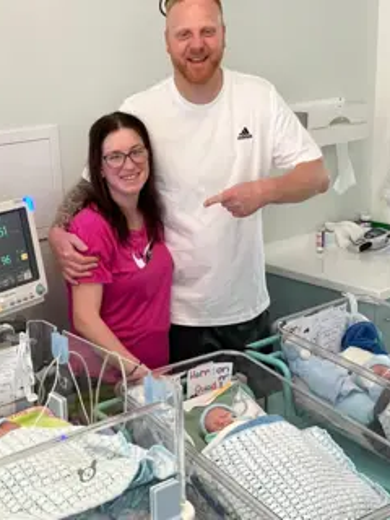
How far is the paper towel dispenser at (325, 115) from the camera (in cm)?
310.5
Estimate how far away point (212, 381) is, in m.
1.784
